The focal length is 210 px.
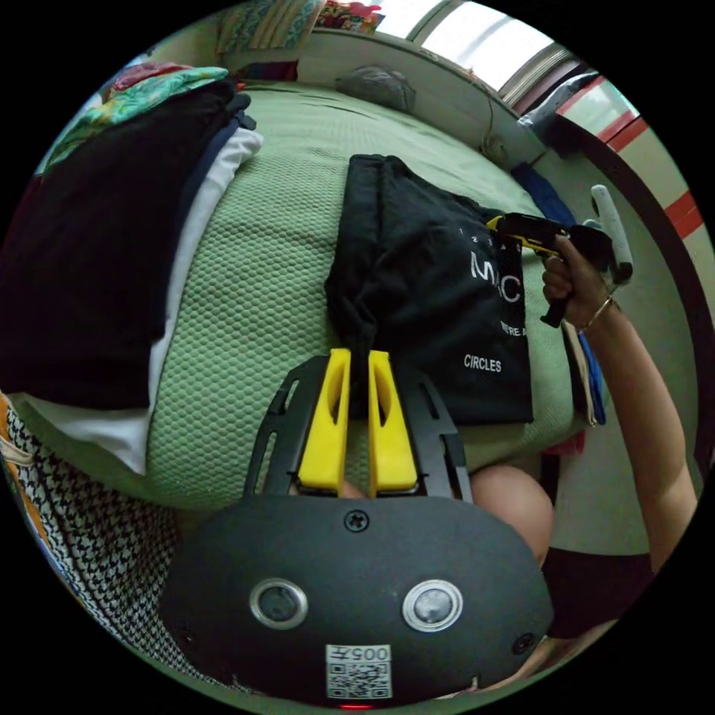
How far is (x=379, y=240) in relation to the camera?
0.642 feet

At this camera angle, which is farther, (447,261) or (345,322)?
(447,261)

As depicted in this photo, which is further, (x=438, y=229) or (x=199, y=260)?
(x=438, y=229)

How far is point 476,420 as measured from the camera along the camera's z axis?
204 mm

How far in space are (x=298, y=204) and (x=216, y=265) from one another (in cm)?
11.1

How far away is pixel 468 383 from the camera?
0.21 m

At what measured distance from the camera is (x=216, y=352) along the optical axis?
14.4 cm

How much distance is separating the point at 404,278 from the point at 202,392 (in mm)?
209

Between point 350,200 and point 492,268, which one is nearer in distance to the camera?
point 350,200

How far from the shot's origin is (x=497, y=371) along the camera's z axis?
224 mm

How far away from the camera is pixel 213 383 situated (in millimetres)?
139

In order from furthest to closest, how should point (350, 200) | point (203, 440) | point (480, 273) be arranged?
point (480, 273) > point (350, 200) > point (203, 440)

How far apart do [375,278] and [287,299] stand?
8.3cm

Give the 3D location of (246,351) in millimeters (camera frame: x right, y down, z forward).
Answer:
(-91, -8, 153)

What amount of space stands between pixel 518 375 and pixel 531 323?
14.2 cm

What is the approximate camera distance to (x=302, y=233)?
0.18m

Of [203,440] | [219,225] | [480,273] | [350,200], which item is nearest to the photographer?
[203,440]

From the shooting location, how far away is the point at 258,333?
0.517 ft

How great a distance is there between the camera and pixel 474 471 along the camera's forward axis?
21.7cm

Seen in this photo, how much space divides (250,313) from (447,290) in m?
0.20

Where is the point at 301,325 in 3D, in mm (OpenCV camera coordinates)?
(-50, -31, 172)

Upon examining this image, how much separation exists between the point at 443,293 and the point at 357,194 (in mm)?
156

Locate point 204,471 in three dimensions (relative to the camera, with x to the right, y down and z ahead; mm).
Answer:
(-127, 89, 128)
